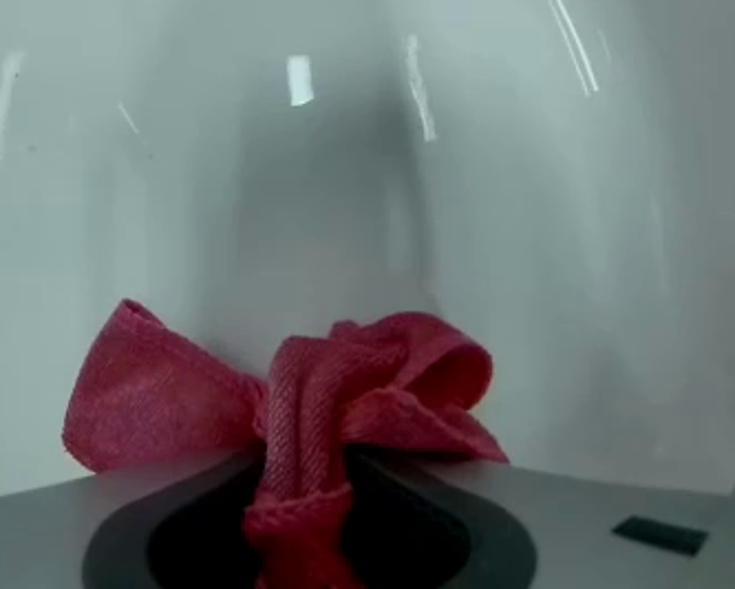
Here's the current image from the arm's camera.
more remote of pixel (186, 252) and the red cloth located at (296, 420) = pixel (186, 252)
viewer distance to pixel (363, 252) (inches) = 4.7
camera depth of pixel (323, 256) (inches) = 4.7
pixel (179, 389) or pixel (524, 358) in front = pixel (179, 389)
pixel (391, 9) depth from viewpoint (inches) = 4.8
pixel (199, 290) camera range (inches) = 4.5
line length the red cloth located at (296, 420) to pixel (179, 389) (inches) = 1.7
